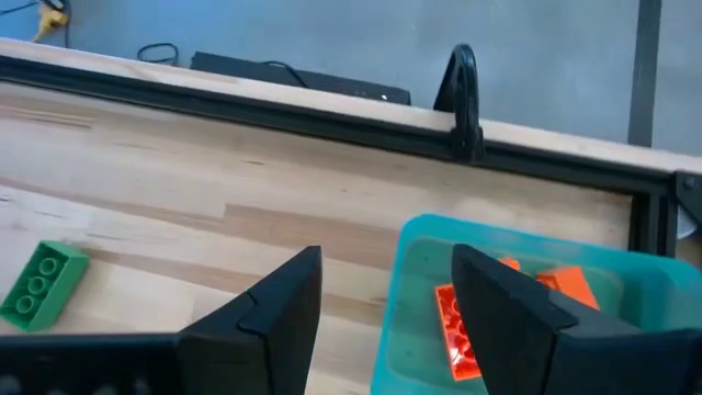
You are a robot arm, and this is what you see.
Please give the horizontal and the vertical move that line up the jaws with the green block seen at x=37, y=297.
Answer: 26.7 centimeters left; 11.8 centimeters down
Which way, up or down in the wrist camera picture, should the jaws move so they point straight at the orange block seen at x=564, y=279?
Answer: down
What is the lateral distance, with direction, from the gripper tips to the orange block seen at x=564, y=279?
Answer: 13.4 centimeters right
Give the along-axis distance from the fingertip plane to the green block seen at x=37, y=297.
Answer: 13.9 centimeters
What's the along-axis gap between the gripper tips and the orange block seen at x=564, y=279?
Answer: 11.6 centimeters
